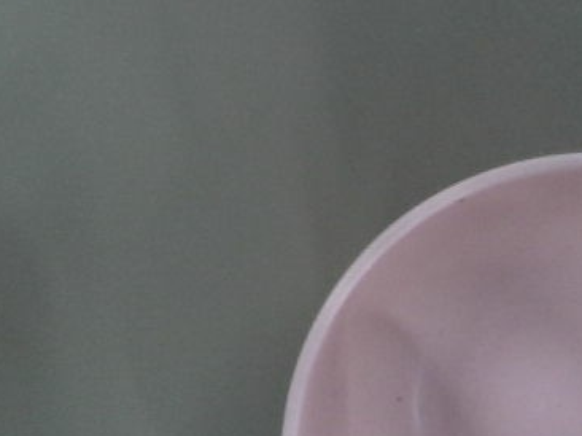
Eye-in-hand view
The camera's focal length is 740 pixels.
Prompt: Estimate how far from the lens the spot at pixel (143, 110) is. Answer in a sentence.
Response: I'd estimate 8.7 inches.

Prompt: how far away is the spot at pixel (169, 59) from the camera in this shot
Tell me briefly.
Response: Depth: 8.7 inches.

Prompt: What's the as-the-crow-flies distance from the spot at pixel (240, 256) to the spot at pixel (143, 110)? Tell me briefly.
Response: Somewhere around 2.1 inches.

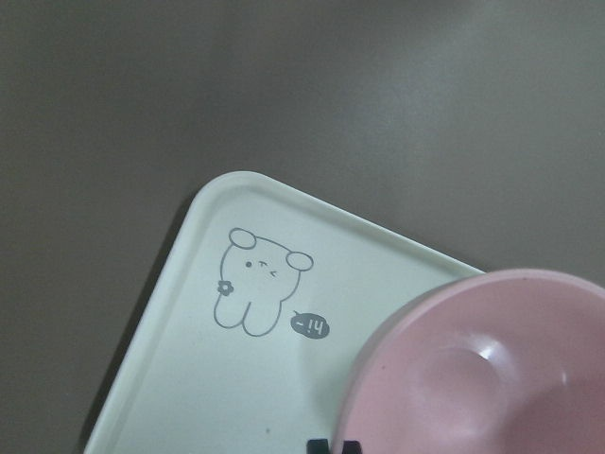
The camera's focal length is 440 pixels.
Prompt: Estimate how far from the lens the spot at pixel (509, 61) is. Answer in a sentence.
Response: I'd estimate 13.4 inches.

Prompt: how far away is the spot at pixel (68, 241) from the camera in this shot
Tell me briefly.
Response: Depth: 10.1 inches.

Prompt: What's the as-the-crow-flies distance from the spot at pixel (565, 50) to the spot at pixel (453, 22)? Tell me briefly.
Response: Somewhere around 4.2 inches.

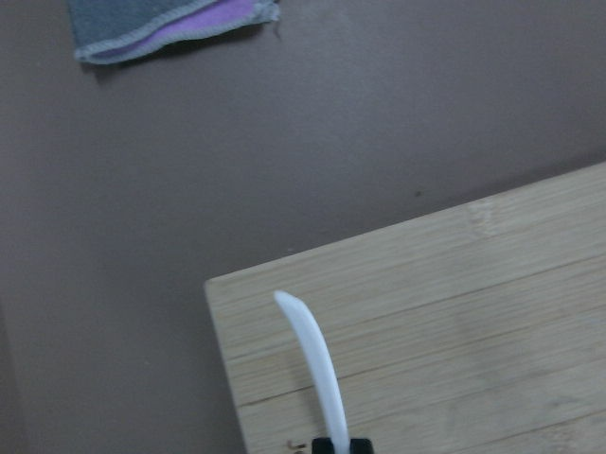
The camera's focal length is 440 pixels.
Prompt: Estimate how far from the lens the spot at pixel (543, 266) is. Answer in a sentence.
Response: I'd estimate 8.3 inches.

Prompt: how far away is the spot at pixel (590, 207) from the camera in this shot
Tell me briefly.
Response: Depth: 8.4 inches.

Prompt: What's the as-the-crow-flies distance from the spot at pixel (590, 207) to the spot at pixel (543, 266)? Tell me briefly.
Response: Somewhere around 1.5 inches.

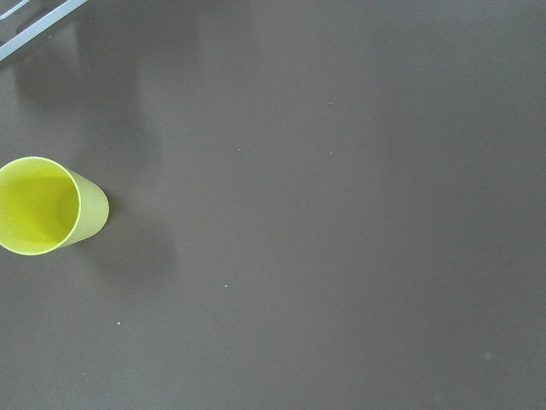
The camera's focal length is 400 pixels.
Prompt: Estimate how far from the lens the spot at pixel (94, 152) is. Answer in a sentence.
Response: I'd estimate 15.2 inches.

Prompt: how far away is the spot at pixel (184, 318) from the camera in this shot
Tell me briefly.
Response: Depth: 15.0 inches.

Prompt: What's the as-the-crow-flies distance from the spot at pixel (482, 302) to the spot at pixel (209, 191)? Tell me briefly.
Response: Somewhere around 11.3 inches.

